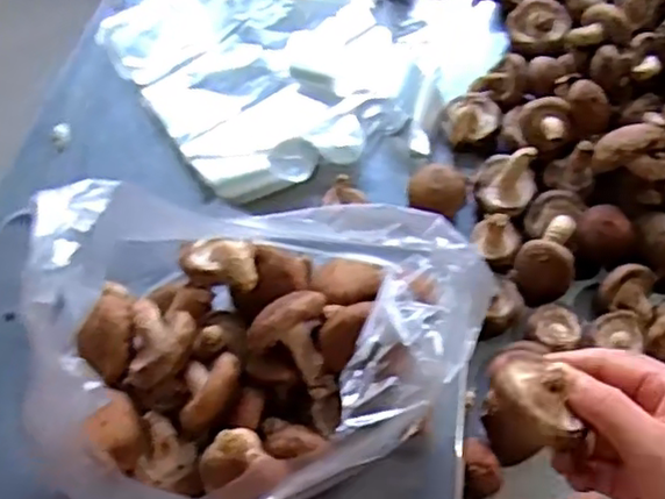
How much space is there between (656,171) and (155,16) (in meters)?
0.474

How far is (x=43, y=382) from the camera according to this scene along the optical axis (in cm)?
27.9

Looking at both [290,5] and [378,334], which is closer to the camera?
[378,334]

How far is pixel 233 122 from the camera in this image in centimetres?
68.4

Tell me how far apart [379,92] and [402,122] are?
0.036 metres

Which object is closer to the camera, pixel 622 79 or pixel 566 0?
pixel 622 79

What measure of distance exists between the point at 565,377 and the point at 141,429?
238mm

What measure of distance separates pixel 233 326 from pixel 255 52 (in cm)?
31.7

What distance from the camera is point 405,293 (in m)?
0.427

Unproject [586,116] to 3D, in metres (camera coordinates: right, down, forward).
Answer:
(0.211, -0.111, 0.614)

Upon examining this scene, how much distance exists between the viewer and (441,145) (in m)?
0.681

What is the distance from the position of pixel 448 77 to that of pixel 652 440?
459mm

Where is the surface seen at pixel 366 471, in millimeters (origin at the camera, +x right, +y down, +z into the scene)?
(21, 135, 461)

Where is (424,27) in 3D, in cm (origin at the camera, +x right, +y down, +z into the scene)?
(8.9, -21.4, 72.9)

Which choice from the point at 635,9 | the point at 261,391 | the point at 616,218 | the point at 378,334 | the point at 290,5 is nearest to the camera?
the point at 378,334

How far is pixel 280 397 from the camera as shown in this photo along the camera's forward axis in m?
0.453

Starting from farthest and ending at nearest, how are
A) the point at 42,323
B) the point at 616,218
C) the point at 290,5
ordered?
the point at 290,5 → the point at 616,218 → the point at 42,323

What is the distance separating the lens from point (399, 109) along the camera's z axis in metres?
0.660

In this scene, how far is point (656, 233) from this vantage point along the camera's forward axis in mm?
571

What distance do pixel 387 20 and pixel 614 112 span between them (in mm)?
235

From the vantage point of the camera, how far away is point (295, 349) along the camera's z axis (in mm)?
435

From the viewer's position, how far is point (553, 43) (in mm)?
678

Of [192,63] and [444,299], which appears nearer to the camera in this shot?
[444,299]
